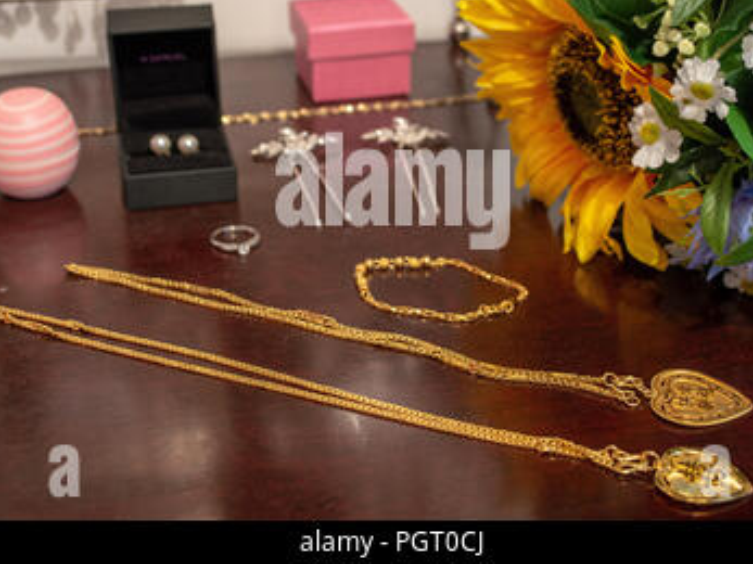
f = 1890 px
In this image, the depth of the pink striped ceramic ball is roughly 29 inches.
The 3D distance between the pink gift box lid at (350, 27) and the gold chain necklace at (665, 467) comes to 12 inches.
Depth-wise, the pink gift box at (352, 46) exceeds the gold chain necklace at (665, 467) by 9 inches.
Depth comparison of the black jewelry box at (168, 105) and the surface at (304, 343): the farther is the black jewelry box at (168, 105).
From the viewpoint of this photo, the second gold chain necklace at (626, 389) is 25 inches away.
